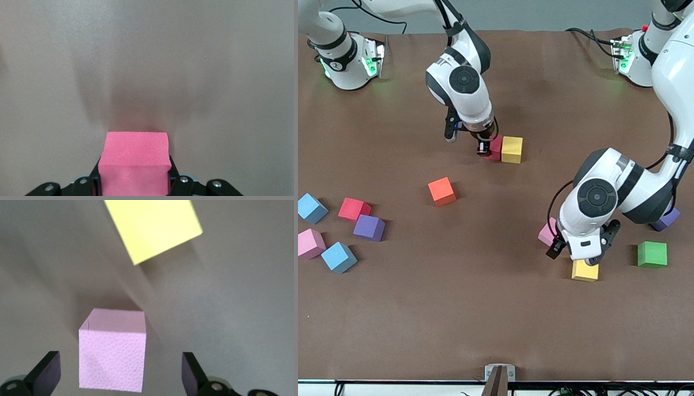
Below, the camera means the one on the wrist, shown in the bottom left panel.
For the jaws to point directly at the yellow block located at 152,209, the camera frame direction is up.
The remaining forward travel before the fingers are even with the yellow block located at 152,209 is 0.007 m.
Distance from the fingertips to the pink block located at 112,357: 0.025 m.
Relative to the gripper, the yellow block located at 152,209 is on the right.
